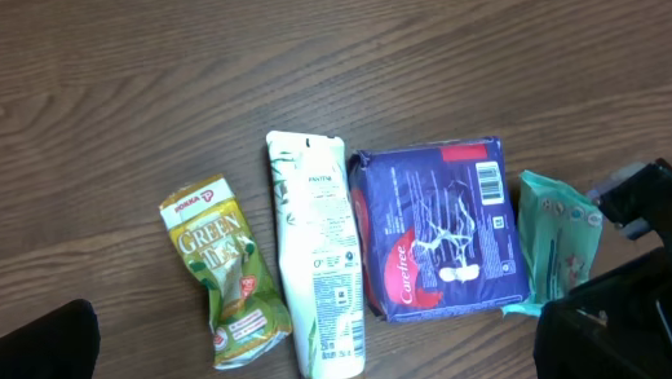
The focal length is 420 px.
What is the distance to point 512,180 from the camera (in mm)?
395

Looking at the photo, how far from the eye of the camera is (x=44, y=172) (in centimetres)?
32.2

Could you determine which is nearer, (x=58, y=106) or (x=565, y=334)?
(x=565, y=334)

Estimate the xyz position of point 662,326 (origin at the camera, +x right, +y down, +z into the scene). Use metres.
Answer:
(0.180, 0.075, 0.244)

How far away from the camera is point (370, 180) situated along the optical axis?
316 mm

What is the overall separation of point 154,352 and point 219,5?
0.974 ft

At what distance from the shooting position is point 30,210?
31.7 centimetres

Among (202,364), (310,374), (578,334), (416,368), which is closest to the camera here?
(578,334)

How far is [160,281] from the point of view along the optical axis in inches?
12.98

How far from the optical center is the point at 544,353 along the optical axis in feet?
0.289

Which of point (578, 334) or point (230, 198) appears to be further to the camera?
point (230, 198)

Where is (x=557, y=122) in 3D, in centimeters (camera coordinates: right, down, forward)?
(21.2, -6.5, 41.1)

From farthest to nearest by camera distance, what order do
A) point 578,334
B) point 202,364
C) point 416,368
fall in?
point 416,368, point 202,364, point 578,334

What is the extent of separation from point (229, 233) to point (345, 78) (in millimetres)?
176

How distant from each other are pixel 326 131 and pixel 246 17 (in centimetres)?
12.6

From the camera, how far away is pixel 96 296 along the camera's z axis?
319 mm

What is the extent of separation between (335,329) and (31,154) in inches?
10.92

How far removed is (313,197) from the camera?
323mm

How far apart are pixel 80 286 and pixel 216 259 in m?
0.120

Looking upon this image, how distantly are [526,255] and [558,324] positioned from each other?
29.0cm

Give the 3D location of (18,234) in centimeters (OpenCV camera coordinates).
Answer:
(-24.9, 3.6, 31.4)

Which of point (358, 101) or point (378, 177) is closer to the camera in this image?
point (378, 177)

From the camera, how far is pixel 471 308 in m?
0.317
